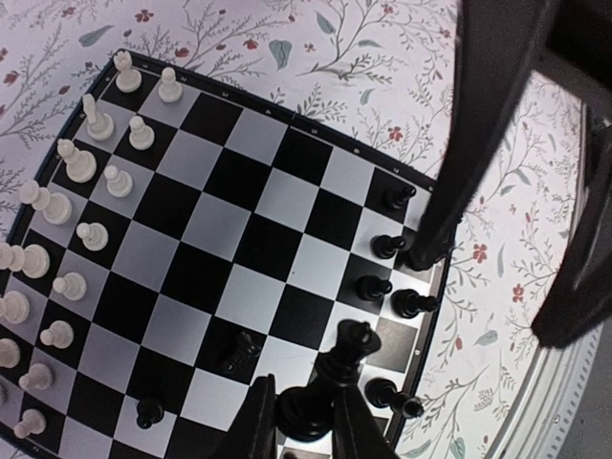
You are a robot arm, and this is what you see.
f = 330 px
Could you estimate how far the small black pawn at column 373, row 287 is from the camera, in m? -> 0.189
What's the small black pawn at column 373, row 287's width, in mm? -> 14
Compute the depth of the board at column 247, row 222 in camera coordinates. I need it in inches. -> 7.3
